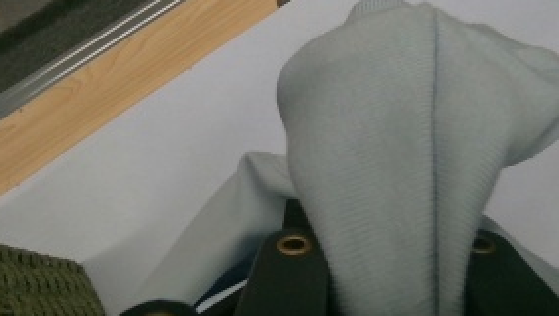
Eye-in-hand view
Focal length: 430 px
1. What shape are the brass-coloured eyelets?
Round, like rings.
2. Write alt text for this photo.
Pale grey fabric bunched up between dark gripper fingers above a white surface.
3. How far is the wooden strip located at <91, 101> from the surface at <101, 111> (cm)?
1.8 cm.
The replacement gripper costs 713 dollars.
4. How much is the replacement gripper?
The replacement gripper costs 713 dollars.
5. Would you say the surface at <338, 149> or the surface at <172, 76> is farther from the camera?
The surface at <172, 76>.
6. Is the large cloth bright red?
No, it isn't.
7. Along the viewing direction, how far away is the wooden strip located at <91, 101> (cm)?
47.9 cm.
